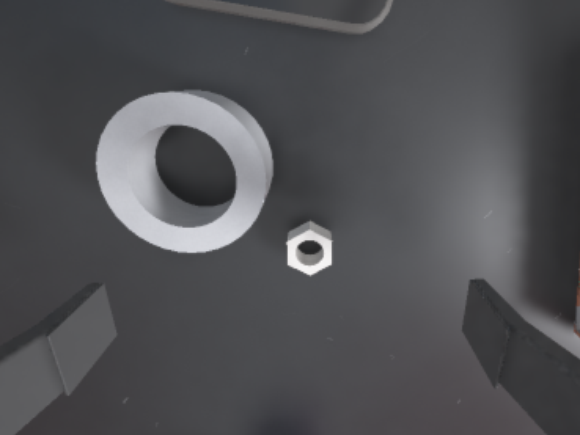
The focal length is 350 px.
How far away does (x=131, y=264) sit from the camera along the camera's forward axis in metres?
0.142

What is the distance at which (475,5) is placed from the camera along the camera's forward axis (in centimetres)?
10.0

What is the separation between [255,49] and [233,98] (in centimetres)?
1.7

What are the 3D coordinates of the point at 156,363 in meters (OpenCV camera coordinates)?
(-0.057, 0.063, 0.161)

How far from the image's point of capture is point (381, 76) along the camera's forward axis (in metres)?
0.110

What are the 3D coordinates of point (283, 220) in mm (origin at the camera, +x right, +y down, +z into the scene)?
(-2, 1, 131)

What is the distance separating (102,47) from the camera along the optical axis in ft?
0.371

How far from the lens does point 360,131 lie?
11.7 cm

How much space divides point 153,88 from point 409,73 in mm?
84

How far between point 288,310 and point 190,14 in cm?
11.2

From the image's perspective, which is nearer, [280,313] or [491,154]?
[491,154]

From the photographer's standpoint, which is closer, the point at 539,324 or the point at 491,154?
the point at 491,154

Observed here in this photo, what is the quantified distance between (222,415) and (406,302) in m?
0.102

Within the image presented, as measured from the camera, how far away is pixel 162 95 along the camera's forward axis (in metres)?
0.099

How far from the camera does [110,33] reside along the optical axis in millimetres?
111

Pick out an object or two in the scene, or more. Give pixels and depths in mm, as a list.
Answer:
- nut [308, 259]: 132 mm

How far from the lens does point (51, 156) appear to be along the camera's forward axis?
0.128 metres
